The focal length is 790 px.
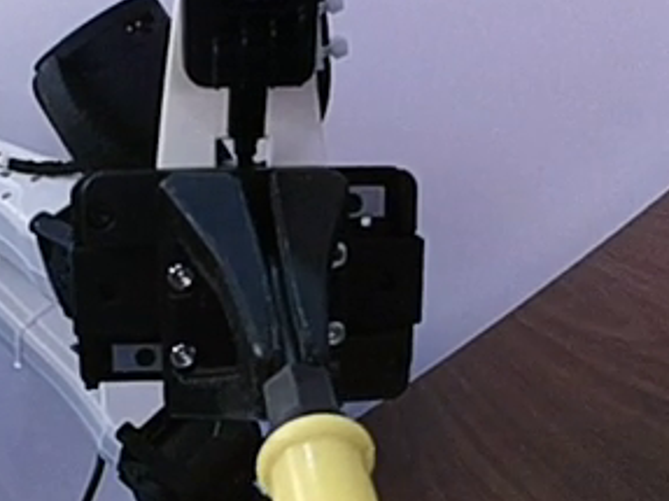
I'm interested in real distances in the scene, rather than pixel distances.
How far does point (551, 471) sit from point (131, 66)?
0.357 m

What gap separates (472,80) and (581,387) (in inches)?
12.19

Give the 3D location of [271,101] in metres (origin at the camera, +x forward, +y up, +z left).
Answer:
(0.214, 0.041, 0.017)

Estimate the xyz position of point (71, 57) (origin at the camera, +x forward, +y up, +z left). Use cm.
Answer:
(26.8, 7.0, 9.4)

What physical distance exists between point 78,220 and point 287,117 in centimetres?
6.5

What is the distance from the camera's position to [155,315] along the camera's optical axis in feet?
0.707

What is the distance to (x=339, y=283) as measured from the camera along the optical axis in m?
0.217

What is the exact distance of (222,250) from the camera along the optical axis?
0.171 meters

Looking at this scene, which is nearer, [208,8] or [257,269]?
[257,269]

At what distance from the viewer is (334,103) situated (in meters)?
0.685

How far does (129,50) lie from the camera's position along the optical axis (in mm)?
271

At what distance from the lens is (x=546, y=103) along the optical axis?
0.732m

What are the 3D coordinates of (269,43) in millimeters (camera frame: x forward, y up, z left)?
(200, 54, 16)

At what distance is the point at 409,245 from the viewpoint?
0.224 meters

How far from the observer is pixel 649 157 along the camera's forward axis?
0.767m

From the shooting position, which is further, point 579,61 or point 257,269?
point 579,61

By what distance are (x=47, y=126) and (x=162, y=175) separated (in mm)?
478

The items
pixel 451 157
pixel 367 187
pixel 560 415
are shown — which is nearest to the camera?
pixel 367 187

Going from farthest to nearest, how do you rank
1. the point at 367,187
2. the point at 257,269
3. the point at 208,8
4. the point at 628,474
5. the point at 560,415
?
the point at 560,415 → the point at 628,474 → the point at 367,187 → the point at 208,8 → the point at 257,269

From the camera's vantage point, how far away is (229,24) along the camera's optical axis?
0.640 feet

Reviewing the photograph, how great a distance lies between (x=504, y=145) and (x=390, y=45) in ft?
0.467

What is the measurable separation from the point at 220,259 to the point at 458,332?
59.5cm
